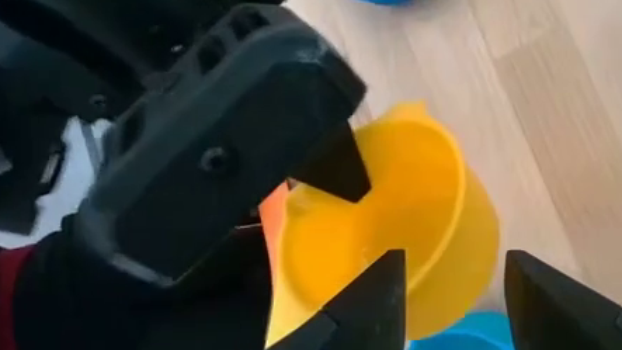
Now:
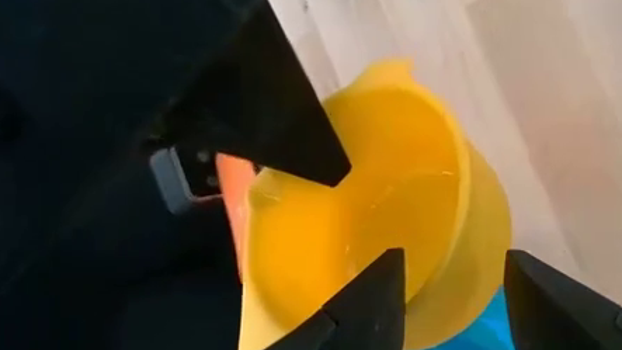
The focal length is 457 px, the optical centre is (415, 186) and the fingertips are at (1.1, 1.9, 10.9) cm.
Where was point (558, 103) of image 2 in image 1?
[577, 151]
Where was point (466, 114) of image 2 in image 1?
[492, 155]
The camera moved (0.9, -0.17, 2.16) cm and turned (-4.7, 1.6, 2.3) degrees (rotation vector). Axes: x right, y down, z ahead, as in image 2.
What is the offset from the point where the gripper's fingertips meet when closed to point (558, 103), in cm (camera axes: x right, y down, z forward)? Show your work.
Match in image 1: (577, 151)
Lens distortion: small
Without the rotation = (577, 151) rotated by (4.7, -1.6, -2.3) degrees = (562, 107)
Disparity in x = 562 - 558 = 4 px, too small to triangulate
Estimated depth ≈ 23.4 cm
Right of the camera = (x - centre x) * depth / focal length = (558 - 415) * 23.4 / 457 = 7.3 cm
Down from the camera = (y - centre y) * depth / focal length = (103 - 186) * 23.4 / 457 = -4.2 cm
From the fingertips = (right, down, depth) - fingertips = (7.3, -4.2, 23.4) - (1.1, 1.9, 10.9) = (6.2, -6.1, 12.5) cm
Between the fingers? no
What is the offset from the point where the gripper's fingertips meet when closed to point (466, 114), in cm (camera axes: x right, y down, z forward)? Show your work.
Match in image 1: (492, 155)
Lens distortion: small, but the parallax is too slight for a reliable depth
Estimated depth ≈ 25.6 cm
Right of the camera = (x - centre x) * depth / focal length = (466 - 415) * 25.6 / 457 = 2.9 cm
Down from the camera = (y - centre y) * depth / focal length = (114 - 186) * 25.6 / 457 = -4.0 cm
From the fingertips = (right, down, depth) - fingertips = (2.9, -4.0, 25.6) - (1.1, 1.9, 10.9) = (1.8, -5.9, 14.7) cm
Between the fingers? no
